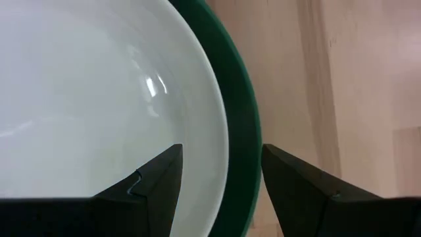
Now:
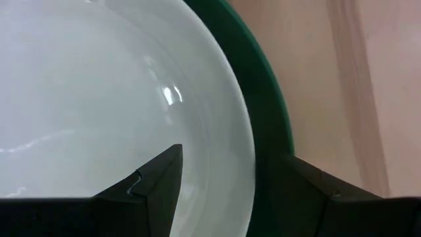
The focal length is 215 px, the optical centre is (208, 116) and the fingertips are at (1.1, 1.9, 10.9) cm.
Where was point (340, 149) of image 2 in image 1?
[303, 141]
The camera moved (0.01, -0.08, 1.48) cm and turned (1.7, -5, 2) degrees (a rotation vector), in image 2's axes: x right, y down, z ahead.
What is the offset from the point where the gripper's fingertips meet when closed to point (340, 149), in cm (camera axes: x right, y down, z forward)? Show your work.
Match in image 1: (303, 141)
Lens distortion: small, but there's too little parallax to triangulate reliably
Depth ≈ 13.5 cm
Right of the camera = (x − centre x) × depth ÷ focal length = (340 − 208) × 13.5 ÷ 215 = 8.3 cm
Down from the camera = (y − centre y) × depth ÷ focal length = (149 − 116) × 13.5 ÷ 215 = 2.1 cm
From the fingertips = (right, down, depth) − fingertips = (8.3, 2.1, 13.5) − (1.1, 1.9, 10.9) = (7.2, 0.2, 2.6) cm
If I closed now, would that point be between the fingertips? no
